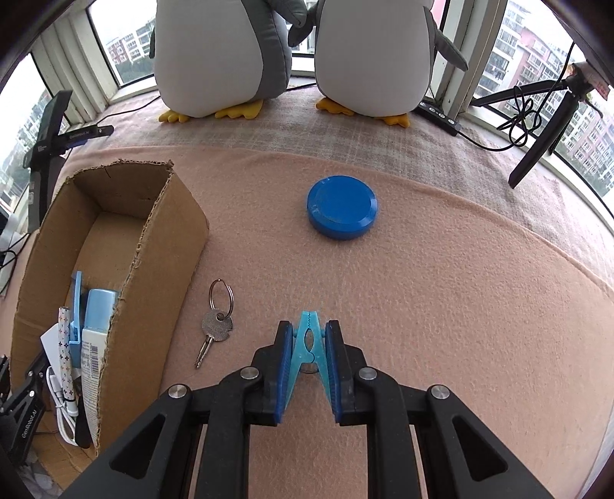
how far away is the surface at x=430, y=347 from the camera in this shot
0.134 metres

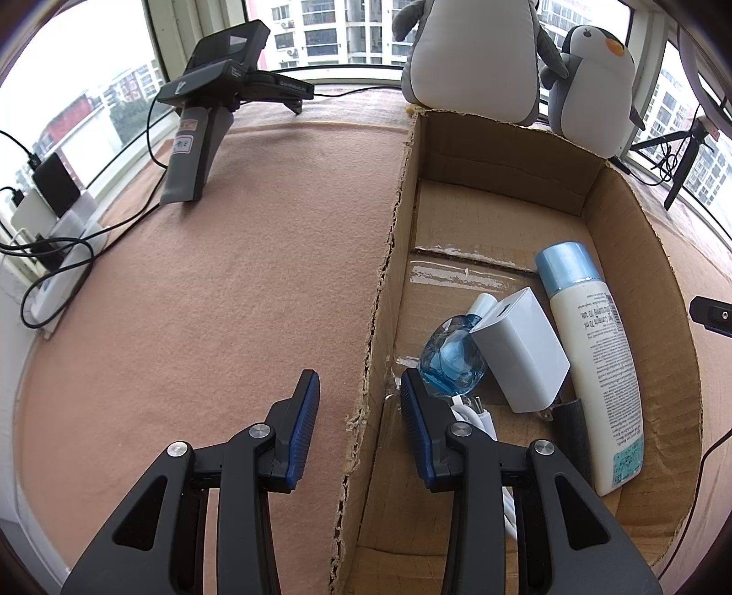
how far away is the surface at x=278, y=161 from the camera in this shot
0.205 metres

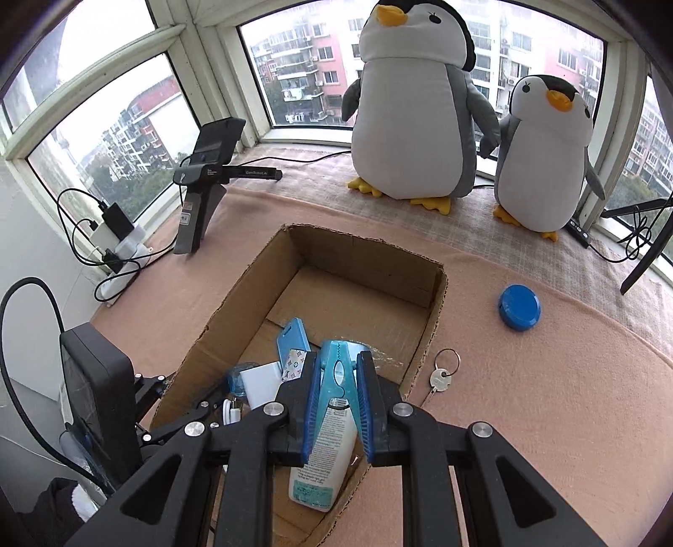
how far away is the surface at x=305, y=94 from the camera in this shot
0.425 metres

